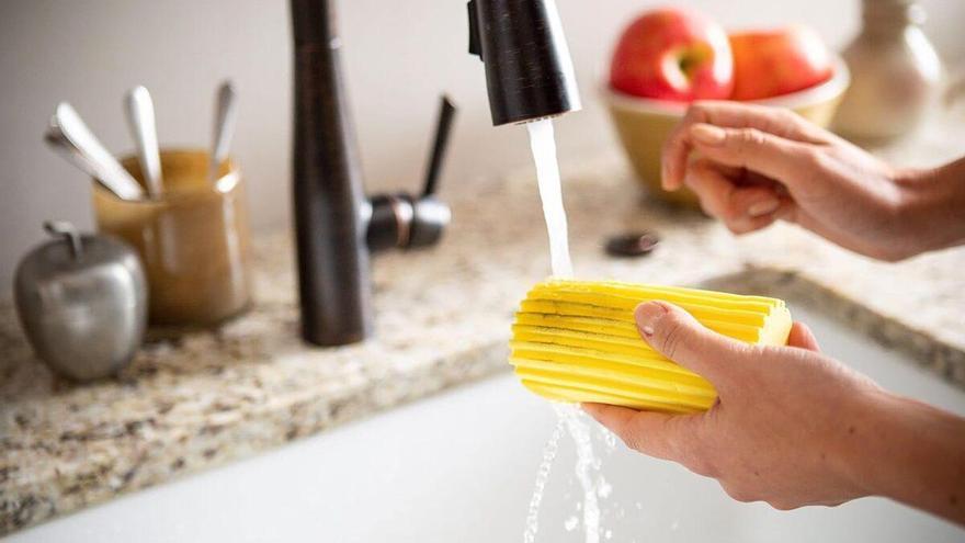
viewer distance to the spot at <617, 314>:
29.8 in
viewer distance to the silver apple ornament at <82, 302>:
32.4 in
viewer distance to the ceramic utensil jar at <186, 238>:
34.5 in
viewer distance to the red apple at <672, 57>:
40.0 in
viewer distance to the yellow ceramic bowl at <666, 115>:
39.0 in
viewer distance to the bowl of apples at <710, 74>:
40.0 in
